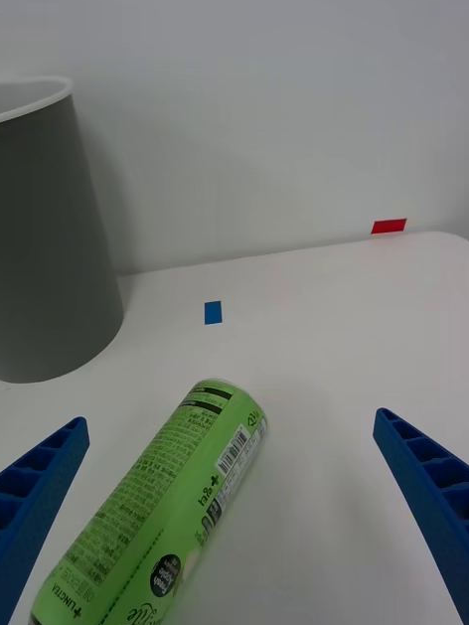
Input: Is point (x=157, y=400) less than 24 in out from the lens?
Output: yep
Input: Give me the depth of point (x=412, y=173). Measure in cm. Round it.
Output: 47 cm
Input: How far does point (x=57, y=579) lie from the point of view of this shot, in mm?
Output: 190 mm
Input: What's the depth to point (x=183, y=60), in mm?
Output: 369 mm
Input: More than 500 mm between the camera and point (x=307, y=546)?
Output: nope
